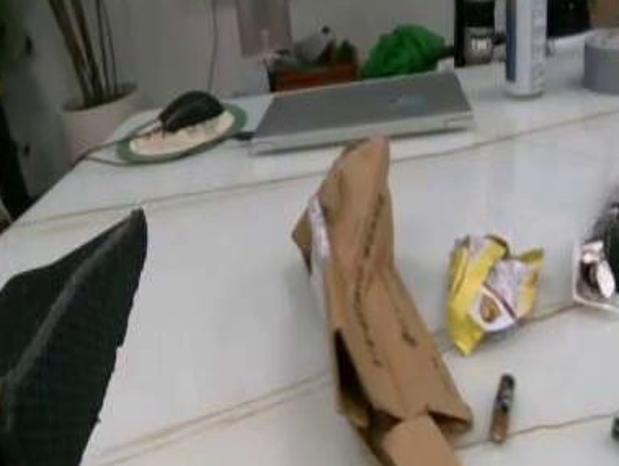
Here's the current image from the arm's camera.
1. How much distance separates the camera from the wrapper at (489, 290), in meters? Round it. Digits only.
0.39
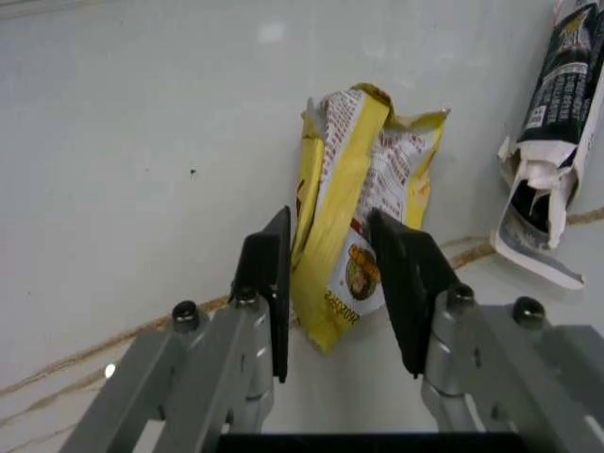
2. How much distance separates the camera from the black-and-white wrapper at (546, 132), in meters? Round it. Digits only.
0.13
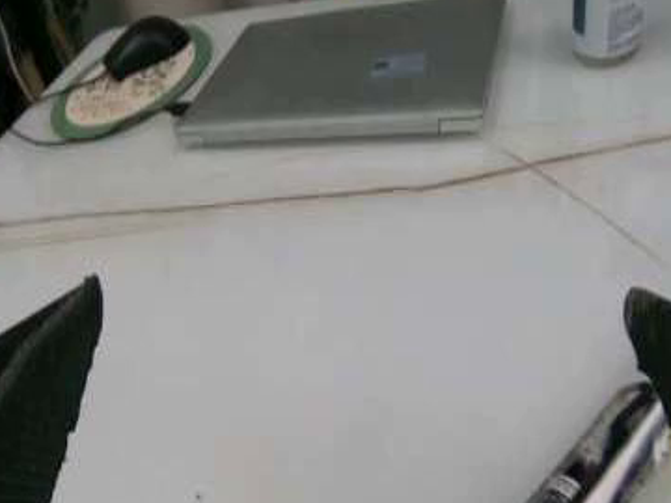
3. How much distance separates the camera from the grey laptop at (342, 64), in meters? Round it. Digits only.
0.60
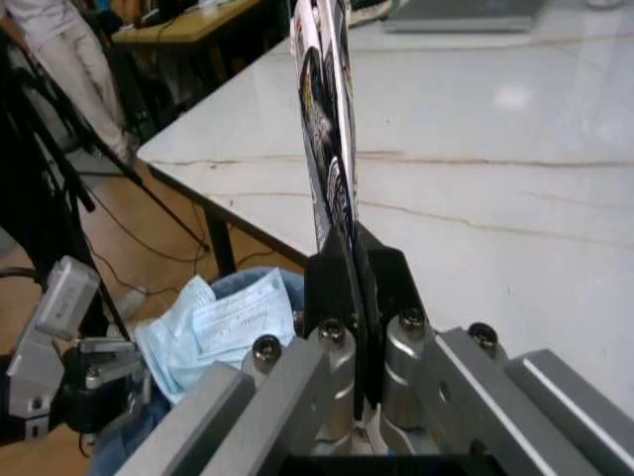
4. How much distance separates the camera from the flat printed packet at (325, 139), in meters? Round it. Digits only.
0.14
